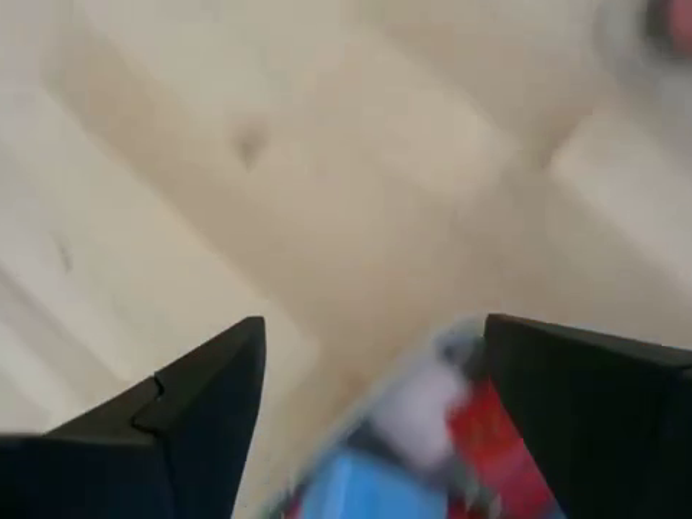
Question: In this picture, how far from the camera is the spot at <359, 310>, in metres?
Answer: 0.242 metres.

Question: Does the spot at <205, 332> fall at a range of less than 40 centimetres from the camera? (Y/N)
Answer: Y.

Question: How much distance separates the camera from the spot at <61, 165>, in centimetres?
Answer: 26.1 centimetres.

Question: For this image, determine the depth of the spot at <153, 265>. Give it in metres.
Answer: 0.255 metres.

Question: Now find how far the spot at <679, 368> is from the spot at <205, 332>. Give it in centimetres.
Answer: 22.6 centimetres.

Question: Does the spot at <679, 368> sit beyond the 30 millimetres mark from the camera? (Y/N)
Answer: Y.

